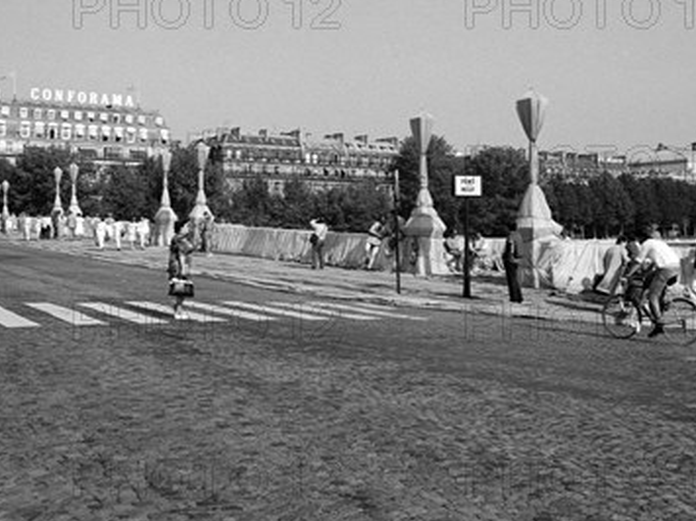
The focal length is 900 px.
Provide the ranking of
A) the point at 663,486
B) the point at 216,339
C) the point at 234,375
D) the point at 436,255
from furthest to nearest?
the point at 436,255
the point at 216,339
the point at 234,375
the point at 663,486

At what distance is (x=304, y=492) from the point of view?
538cm

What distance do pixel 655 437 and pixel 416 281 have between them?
17249 millimetres

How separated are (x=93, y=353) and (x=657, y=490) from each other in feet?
22.0

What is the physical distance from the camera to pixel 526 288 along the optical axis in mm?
22650

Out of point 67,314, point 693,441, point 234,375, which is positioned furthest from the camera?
point 67,314

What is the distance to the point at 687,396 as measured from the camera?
9162 mm

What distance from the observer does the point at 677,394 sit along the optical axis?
365 inches

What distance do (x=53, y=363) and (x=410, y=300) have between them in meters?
10.5

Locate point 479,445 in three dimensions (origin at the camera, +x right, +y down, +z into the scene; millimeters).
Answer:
(938, 1335, 6676)

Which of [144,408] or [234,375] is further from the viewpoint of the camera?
[234,375]

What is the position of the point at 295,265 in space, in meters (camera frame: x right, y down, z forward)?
(-1.87, 0.17, 31.34)

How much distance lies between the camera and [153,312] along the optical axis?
15245 millimetres

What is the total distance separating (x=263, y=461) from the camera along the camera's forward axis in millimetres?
6001

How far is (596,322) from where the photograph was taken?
16.8 meters

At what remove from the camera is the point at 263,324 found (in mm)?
13939

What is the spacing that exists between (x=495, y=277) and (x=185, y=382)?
1829 centimetres

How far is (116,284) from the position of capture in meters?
21.2

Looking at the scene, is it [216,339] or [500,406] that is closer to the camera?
[500,406]

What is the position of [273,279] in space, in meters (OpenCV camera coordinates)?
(-2.02, 0.50, 24.20)

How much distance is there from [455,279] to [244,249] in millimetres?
15035

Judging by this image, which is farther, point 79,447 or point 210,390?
point 210,390

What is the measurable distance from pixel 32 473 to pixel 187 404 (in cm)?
221
